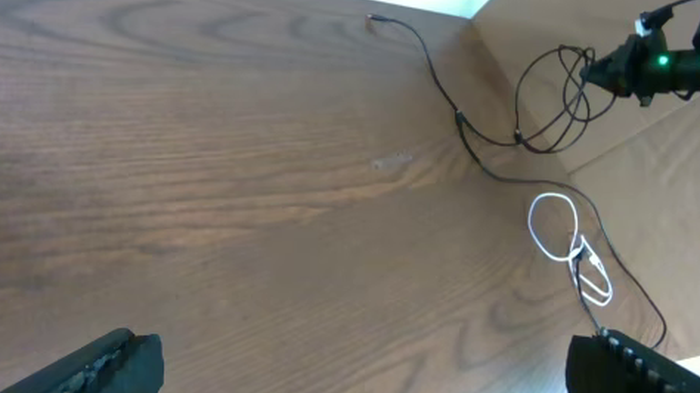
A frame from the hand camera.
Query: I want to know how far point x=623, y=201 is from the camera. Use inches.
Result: 35.7 inches.
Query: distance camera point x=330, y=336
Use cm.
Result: 45.0 centimetres.
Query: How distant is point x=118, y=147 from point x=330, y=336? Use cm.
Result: 25.2 centimetres.
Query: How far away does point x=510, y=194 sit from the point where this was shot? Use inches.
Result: 30.8 inches.
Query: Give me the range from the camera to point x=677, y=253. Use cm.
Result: 85.9 centimetres.
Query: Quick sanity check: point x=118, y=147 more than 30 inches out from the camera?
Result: No.
